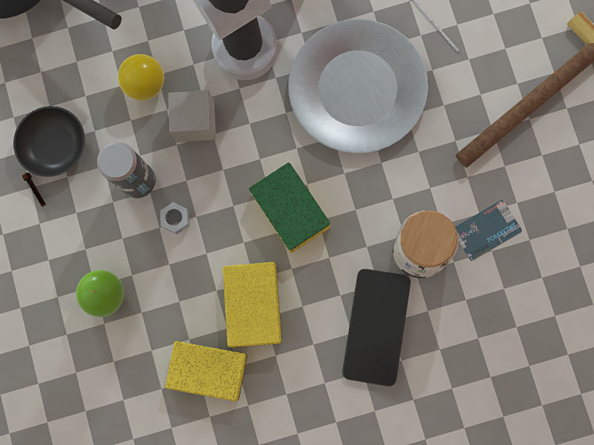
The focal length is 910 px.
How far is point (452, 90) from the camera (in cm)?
132.9
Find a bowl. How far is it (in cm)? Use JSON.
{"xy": [49, 141], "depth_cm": 134.3}
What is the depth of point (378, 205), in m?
1.31
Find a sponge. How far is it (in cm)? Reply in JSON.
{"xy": [252, 305], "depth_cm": 126.3}
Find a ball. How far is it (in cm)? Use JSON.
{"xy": [140, 77], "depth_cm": 128.8}
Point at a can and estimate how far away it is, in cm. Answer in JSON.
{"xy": [126, 170], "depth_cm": 119.6}
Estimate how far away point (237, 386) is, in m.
1.25
